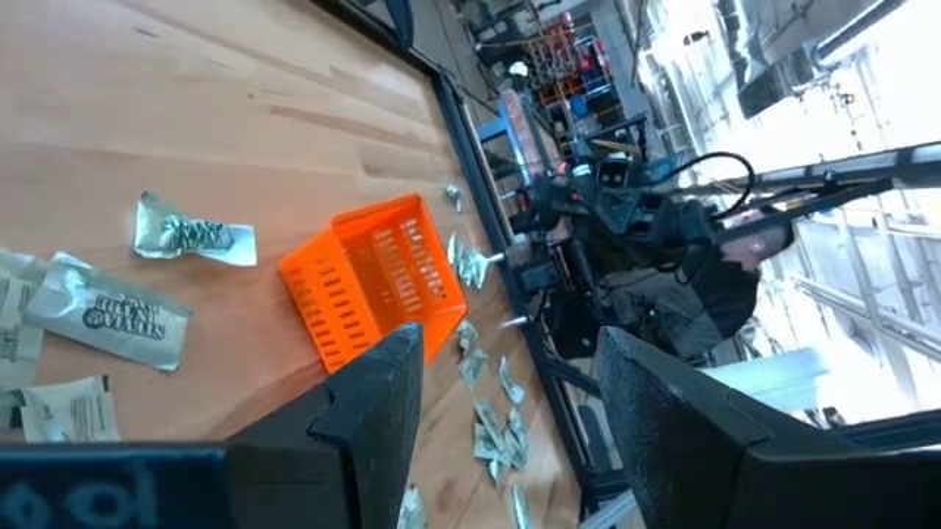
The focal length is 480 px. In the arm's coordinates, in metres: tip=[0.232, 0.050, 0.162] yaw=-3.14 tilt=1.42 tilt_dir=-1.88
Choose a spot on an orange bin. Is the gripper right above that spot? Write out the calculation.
Orange bin: at (341, 285)
Spot straight below the gripper: (35, 504)
Offset right in the image ≈ 0.052 m
Offset up in the image ≈ 0.138 m
Image right, in the arm's axes = (cos(yaw), sin(yaw)) = (cos(-3.14), sin(-3.14)) = (-1.000, -0.002)
Image up, in the arm's axes = (-sin(yaw), cos(yaw)) = (0.002, -1.000)
Move = offset right × image right + offset up × image up = 0.052 × (-1.000, -0.002) + 0.138 × (0.002, -1.000) = (-0.052, -0.138) m
Goal = tip + move = (0.232, 0.050) + (-0.052, -0.138) = (0.180, -0.088) m
Length of the move = √((-0.052)² + (-0.138)²) = 0.147 m
Lined up (within 0.02 m)? 0.147 ≥ 0.02, so no
